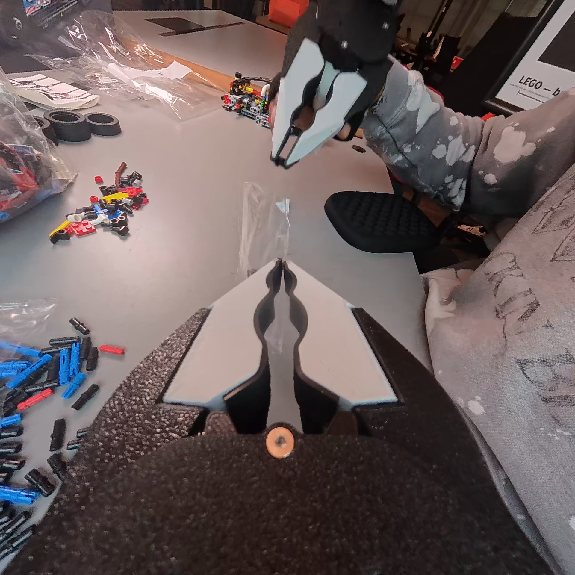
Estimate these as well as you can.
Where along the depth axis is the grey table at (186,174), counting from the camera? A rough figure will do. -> It's about 34cm away.
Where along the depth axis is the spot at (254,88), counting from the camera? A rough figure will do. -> It's about 55cm away.
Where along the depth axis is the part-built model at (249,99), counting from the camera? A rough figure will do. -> It's about 52cm away.
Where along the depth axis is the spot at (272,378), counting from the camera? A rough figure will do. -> It's about 19cm away.
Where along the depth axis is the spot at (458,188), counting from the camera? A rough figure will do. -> It's about 36cm away.
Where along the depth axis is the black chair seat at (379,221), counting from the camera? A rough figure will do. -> It's about 35cm away.
